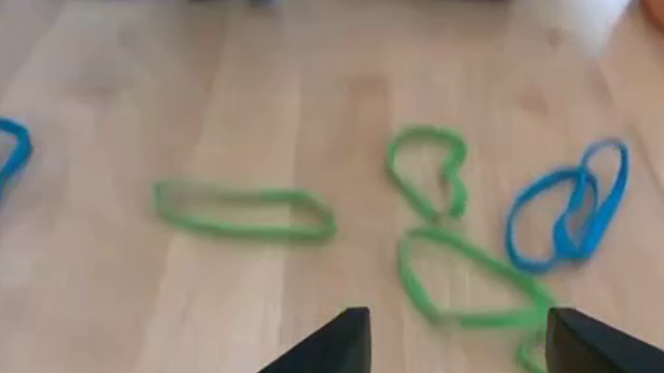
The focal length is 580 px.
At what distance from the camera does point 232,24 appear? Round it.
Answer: Around 37 cm
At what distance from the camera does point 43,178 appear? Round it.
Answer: Around 27 cm
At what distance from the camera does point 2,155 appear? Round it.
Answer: Around 28 cm
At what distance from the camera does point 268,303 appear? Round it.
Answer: Around 23 cm
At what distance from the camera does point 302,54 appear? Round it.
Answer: Around 35 cm
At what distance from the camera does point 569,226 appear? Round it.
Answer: Around 26 cm
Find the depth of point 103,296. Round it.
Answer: Around 23 cm
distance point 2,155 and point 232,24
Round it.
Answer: Around 15 cm
